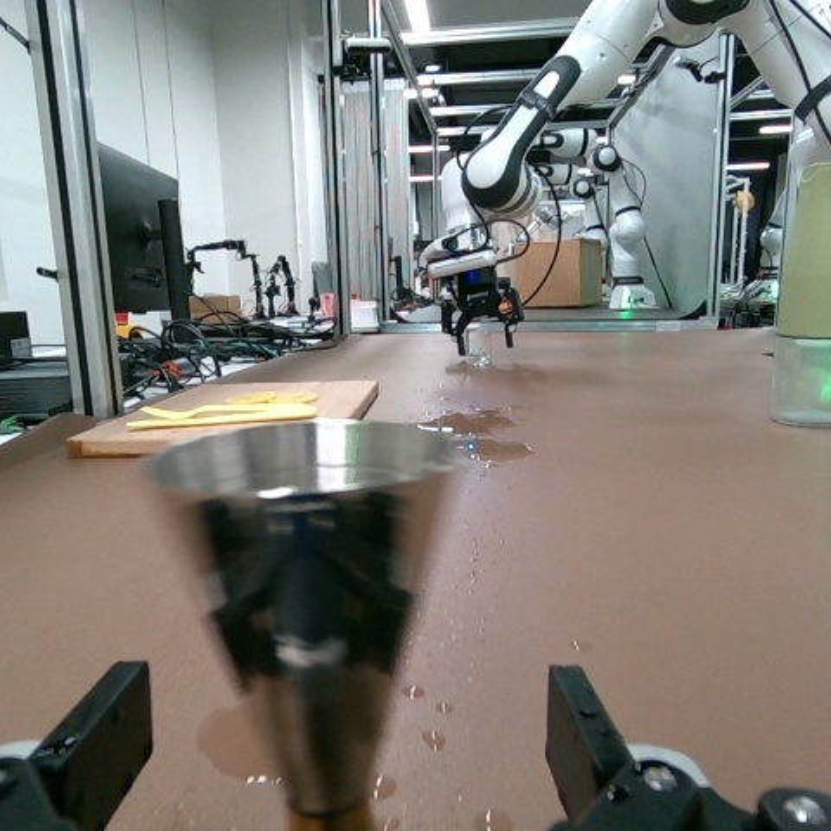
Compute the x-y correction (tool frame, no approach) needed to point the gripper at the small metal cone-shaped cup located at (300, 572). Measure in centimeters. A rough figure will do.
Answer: About 1 centimetre left and 4 centimetres up.
